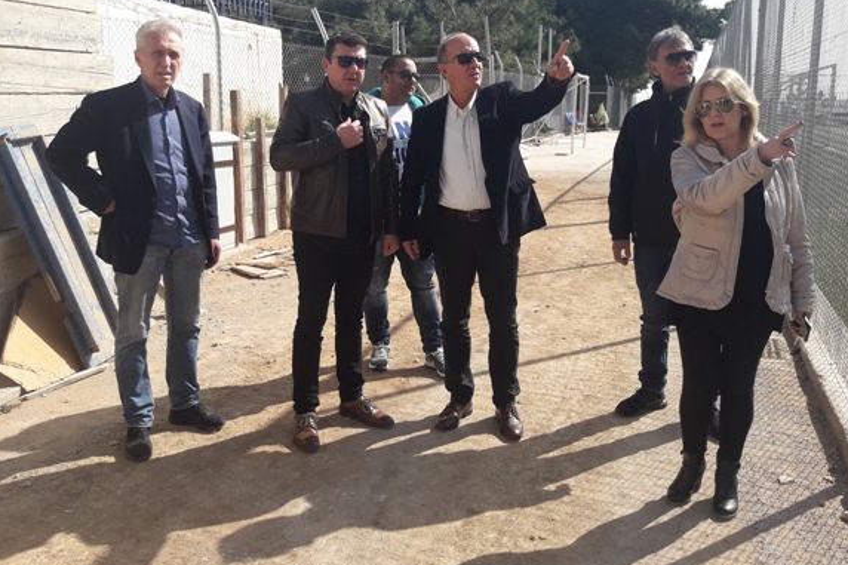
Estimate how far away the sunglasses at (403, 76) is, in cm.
399.1
